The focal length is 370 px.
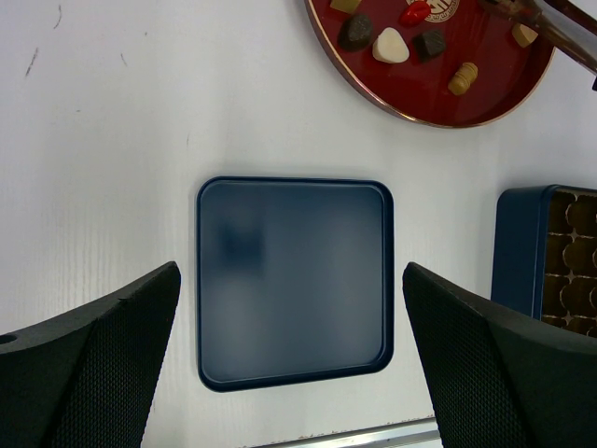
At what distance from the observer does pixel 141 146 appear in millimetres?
299

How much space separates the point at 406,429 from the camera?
375 millimetres

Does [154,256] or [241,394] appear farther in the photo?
[241,394]

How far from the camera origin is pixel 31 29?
0.906 feet

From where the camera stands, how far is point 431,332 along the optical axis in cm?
12.1

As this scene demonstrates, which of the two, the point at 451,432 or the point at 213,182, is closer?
the point at 451,432

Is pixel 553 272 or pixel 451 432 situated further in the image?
pixel 553 272

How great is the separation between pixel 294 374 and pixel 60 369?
11.37 inches

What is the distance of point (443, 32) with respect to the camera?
379 millimetres

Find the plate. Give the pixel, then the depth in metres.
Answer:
(429,104), 0.373 metres

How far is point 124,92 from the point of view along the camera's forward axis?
295 mm

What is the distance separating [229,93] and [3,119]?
17.2cm

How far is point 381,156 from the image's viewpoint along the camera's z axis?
362 mm

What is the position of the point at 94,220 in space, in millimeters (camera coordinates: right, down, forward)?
(-163, -4, 289)

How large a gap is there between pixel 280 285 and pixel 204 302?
0.222ft

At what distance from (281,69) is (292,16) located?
0.170ft

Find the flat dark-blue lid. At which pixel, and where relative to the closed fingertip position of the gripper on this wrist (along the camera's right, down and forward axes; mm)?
(294, 281), offset (-1, 32, 187)

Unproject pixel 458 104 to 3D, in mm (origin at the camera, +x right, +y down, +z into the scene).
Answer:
(168, -128, 383)

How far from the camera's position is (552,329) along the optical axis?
0.081 metres
